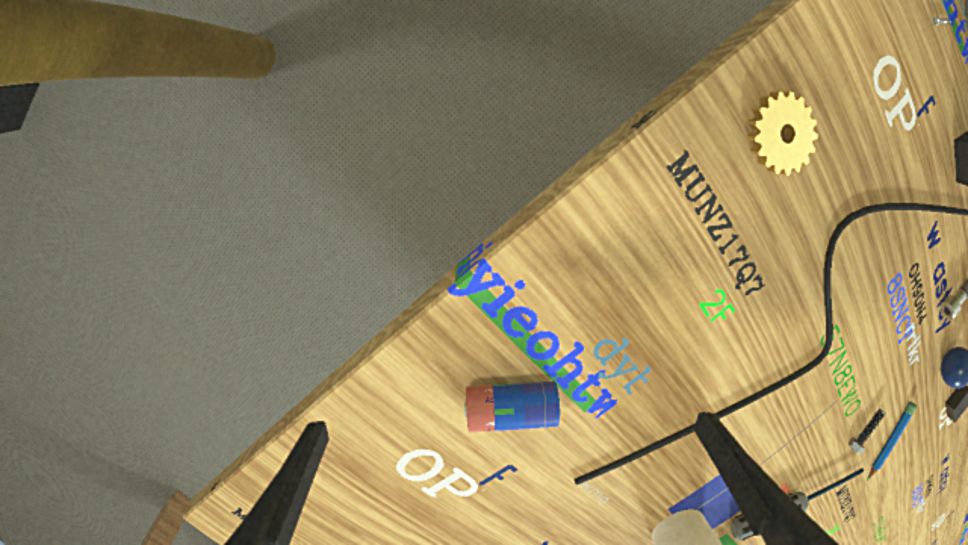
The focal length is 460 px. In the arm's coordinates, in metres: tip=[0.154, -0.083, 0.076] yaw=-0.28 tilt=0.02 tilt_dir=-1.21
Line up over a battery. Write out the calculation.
Battery: at (511, 406)
Going straight down, the gripper lands at: (492, 259)
Gap right in the image ≈ 0.010 m
Gap up in the image ≈ -0.074 m
Image right, in the arm's axes = (cos(yaw), sin(yaw)) = (cos(-0.28), sin(-0.28)) = (0.961, -0.276)
Image up, in the arm's axes = (-sin(yaw), cos(yaw)) = (0.276, 0.961)
Move = gap right × image right + gap up × image up = 0.010 × (0.961, -0.276) + (-0.074) × (0.276, 0.961) = (-0.011, -0.074) m
Target = tip + move = (0.154, -0.083) + (-0.011, -0.074) = (0.143, -0.157) m
Distance to move = √((-0.011)² + (-0.074)²) = 0.075 m
Lined up before moving (within 0.02 m)? 0.075 ≥ 0.02, so no
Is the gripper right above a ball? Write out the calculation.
Ball: at (955, 367)
Going straight down, the gripper lands at: (492, 259)
Gap right in the image ≈ 0.425 m
Gap up in the image ≈ -0.095 m
Image right, in the arm's axes = (cos(yaw), sin(yaw)) = (cos(-0.28), sin(-0.28)) = (0.961, -0.276)
Image up, in the arm's axes = (-sin(yaw), cos(yaw)) = (0.276, 0.961)
Move = gap right × image right + gap up × image up = 0.425 × (0.961, -0.276) + (-0.095) × (0.276, 0.961) = (0.382, -0.209) m
Target = tip + move = (0.154, -0.083) + (0.382, -0.209) = (0.536, -0.292) m
Distance to move = √(0.382² + (-0.209)²) = 0.435 m
Lined up (within 0.02 m)? 0.435 ≥ 0.02, so no
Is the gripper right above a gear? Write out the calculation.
Gear: at (770, 127)
Going straight down, the gripper lands at: (492, 259)
Gap right in the image ≈ 0.145 m
Gap up in the image ≈ 0.075 m
Image right, in the arm's axes = (cos(yaw), sin(yaw)) = (cos(-0.28), sin(-0.28)) = (0.961, -0.276)
Image up, in the arm's axes = (-sin(yaw), cos(yaw)) = (0.276, 0.961)
Move = gap right × image right + gap up × image up = 0.145 × (0.961, -0.276) + 0.075 × (0.276, 0.961) = (0.160, 0.032) m
Target = tip + move = (0.154, -0.083) + (0.160, 0.032) = (0.314, -0.051) m
Distance to move = √(0.160² + 0.032²) = 0.163 m
Lined up (within 0.02 m)? 0.163 ≥ 0.02, so no
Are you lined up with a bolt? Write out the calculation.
Bolt: at (865, 432)
Going straight down, the gripper lands at: (492, 259)
Gap right in the image ≈ 0.333 m
Gap up in the image ≈ -0.159 m
Image right, in the arm's axes = (cos(yaw), sin(yaw)) = (cos(-0.28), sin(-0.28)) = (0.961, -0.276)
Image up, in the arm's axes = (-sin(yaw), cos(yaw)) = (0.276, 0.961)
Move = gap right × image right + gap up × image up = 0.333 × (0.961, -0.276) + (-0.159) × (0.276, 0.961) = (0.276, -0.245) m
Target = tip + move = (0.154, -0.083) + (0.276, -0.245) = (0.430, -0.328) m
Distance to move = √(0.276² + (-0.245)²) = 0.369 m
Lined up (within 0.02 m)? 0.369 ≥ 0.02, so no
